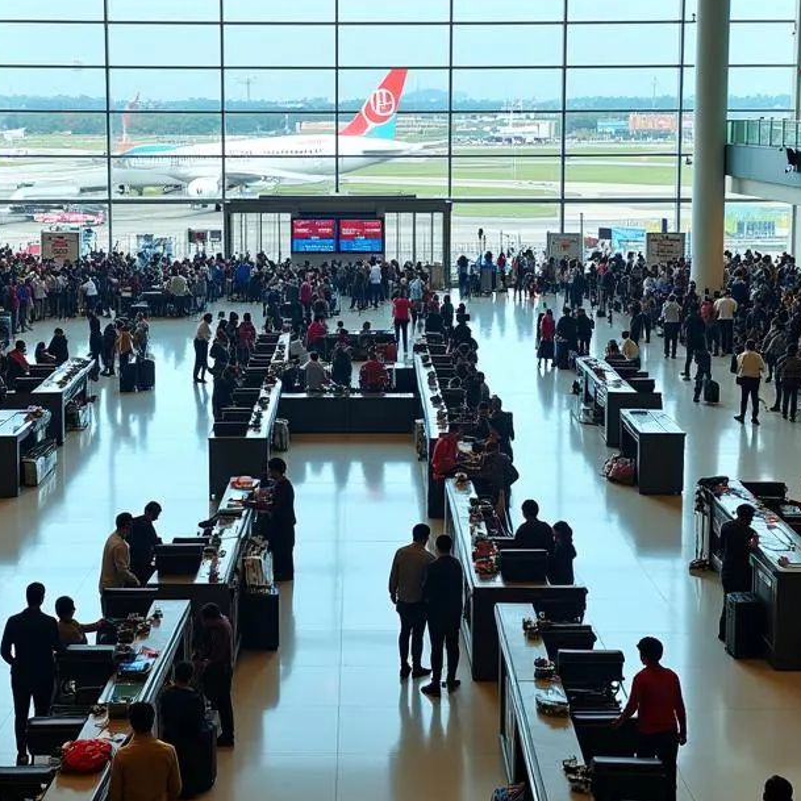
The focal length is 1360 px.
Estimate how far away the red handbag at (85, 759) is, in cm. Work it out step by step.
Endpoints: (60, 756), (112, 756)
Real size ≈ 28.5 cm
Size in the image = 112 - 60 = 52 px
Depth = focal length * real size / size in the image = 1360 * 28.5 / 52 = 745.4 cm
